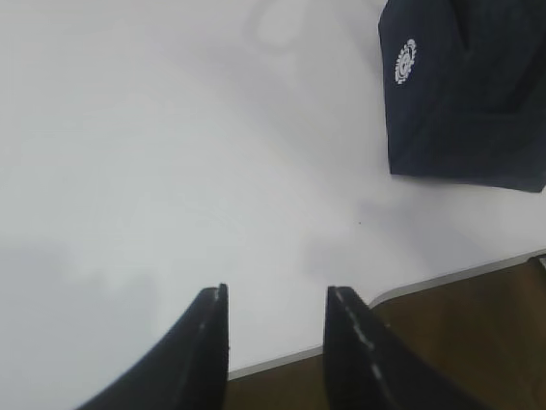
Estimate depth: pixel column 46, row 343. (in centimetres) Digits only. 32.6
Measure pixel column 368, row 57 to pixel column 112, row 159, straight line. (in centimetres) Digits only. 27.9
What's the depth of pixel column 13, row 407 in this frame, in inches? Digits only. 12.0
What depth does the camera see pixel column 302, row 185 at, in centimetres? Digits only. 39.9
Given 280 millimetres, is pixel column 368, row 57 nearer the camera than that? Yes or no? no
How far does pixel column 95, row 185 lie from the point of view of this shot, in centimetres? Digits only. 40.6
